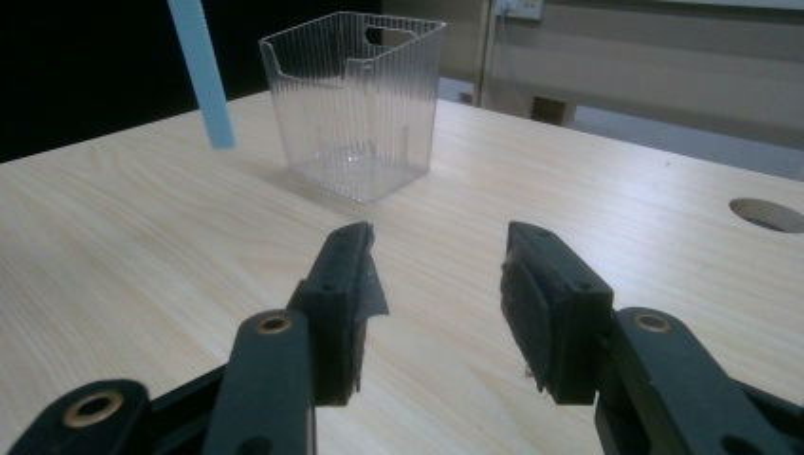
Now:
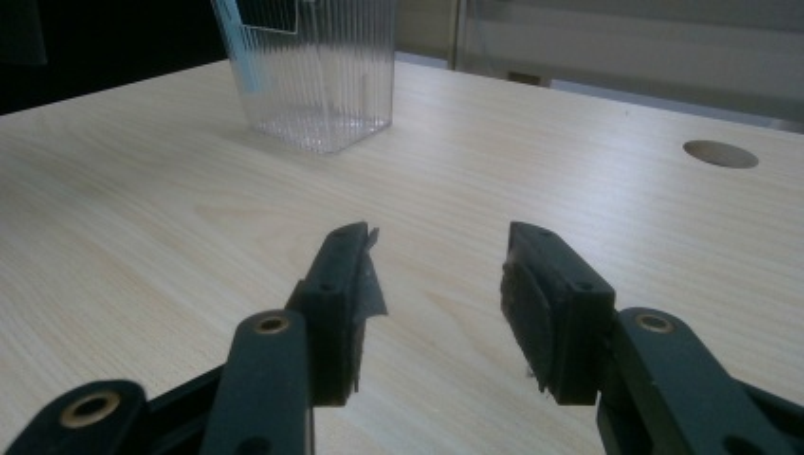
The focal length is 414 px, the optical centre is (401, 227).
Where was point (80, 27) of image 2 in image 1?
[129, 58]
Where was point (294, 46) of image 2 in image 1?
[341, 100]
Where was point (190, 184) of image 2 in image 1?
[232, 230]
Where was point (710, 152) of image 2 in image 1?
[757, 211]
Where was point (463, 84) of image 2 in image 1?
[498, 125]
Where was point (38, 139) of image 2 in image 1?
[89, 175]
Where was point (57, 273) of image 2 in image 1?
[107, 325]
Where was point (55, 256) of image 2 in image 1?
[105, 306]
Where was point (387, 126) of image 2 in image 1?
[425, 172]
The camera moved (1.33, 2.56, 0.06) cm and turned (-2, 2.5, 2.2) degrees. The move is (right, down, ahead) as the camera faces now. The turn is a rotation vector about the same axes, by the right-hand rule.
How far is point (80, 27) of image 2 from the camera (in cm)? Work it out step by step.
Same point in image 1: (129, 58)
Lens distortion: small
Corrected for the turn = (129, 58) rotated by (2, -2.5, -2.2) degrees = (91, 47)
Shift in y = 47 - 27 = 20 px
Pixels from centre = 47 - 227 = -180 px
Depth = (focal length * move down - pixels from centre * move ahead) / shift = (414 * 2.56 - (-180) * 0.06) / 20 = (1059.84 - (-10.8)) / 20 = 1070.64 / 20 = 53.5 cm
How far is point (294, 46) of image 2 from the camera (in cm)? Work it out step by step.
Same point in image 1: (341, 100)
Lens distortion: small
Corrected for the turn = (341, 100) rotated by (2, -2.5, -2.2) degrees = (316, 86)
Shift in y = 86 - 46 = 40 px
Pixels from centre = 86 - 227 = -141 px
Depth = (focal length * move down - pixels from centre * move ahead) / shift = (414 * 2.56 - (-141) * 0.06) / 40 = (1059.84 - (-8.46)) / 40 = 1068.3 / 40 = 26.7 cm
